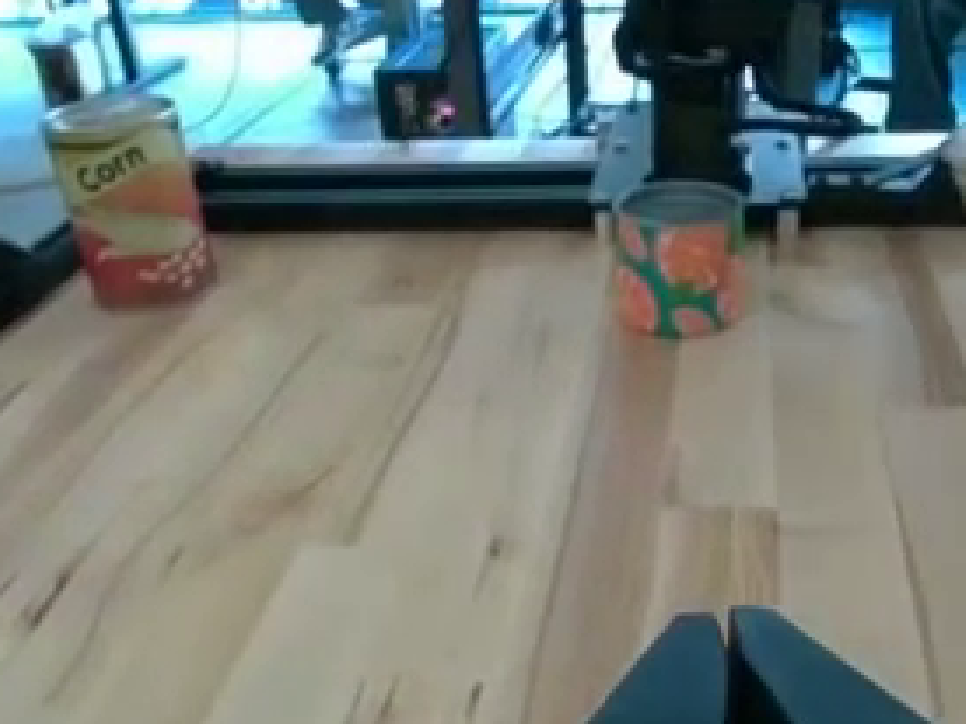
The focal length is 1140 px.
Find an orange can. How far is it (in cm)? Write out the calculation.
Pixel: (110, 134)
Edges: (102, 95), (161, 303)
Span in pixels = √((161 - 102)² + (303 - 95)²) = 216 px
True span ≈ 10.7 cm
Depth = focal length · true span / span in pixels = 1140 · 10.7 / 216 = 56.5 cm
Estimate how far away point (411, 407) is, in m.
0.500
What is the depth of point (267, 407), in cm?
50.5
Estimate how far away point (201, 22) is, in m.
4.010
